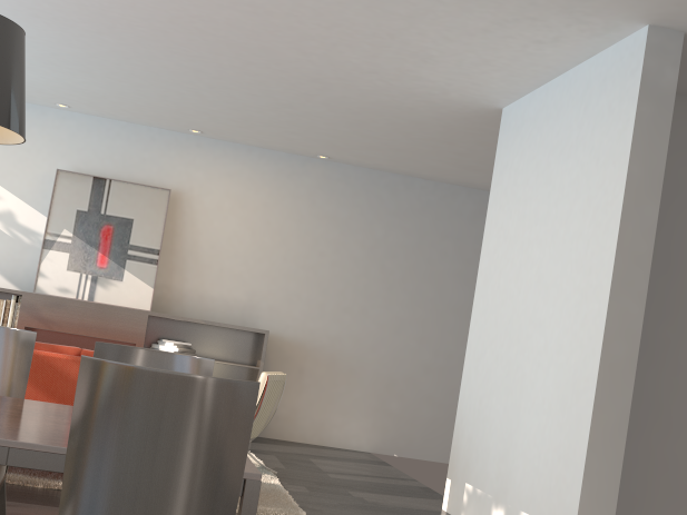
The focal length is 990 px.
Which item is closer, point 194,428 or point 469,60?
point 194,428

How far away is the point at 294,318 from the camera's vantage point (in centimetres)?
1090

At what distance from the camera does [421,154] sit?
9.96m

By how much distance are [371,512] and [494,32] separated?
10.8ft

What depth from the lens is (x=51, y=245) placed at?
10.1 metres

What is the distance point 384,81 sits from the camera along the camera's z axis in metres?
7.57

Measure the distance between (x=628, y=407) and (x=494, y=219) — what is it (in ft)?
7.84

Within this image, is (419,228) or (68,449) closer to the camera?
(68,449)

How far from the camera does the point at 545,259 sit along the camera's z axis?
6.45m

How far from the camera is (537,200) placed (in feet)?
22.2

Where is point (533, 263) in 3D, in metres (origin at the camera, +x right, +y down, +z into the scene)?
(1.27, 0.04, 6.62)

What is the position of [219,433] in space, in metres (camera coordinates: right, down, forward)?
(-0.32, 0.45, 2.51)

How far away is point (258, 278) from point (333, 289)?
85cm

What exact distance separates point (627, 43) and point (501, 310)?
2.09m

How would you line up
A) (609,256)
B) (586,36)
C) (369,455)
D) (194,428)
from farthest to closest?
1. (369,455)
2. (586,36)
3. (609,256)
4. (194,428)

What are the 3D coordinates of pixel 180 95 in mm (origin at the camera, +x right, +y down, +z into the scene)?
(-1482, -1478, 9018)

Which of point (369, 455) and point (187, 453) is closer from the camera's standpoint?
point (187, 453)

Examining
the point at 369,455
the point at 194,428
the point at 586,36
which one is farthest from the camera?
the point at 369,455

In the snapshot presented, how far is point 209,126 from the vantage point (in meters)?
10.2

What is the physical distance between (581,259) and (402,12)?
1.83 m

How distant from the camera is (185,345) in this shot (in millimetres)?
10134

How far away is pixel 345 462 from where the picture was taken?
9644mm

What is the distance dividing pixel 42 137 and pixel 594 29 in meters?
6.57
